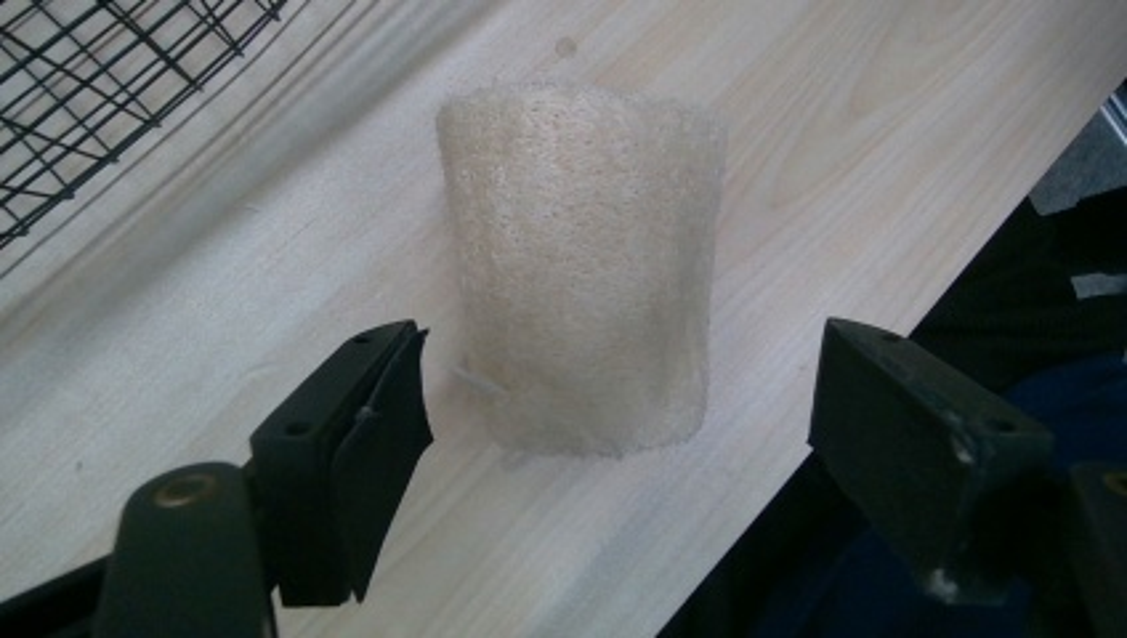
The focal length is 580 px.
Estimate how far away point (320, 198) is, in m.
0.156
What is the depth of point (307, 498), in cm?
6.7
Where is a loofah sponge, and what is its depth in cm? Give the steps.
Pixel: (586, 166)
Endpoints: (582, 89), (582, 453)
Apparent size = 453 - 89 = 364 px
Actual size ≈ 7.2 cm
Depth = focal length × actual size / apparent size = 580 × 7.2 / 364 = 11.5 cm
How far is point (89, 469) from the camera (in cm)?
14.8
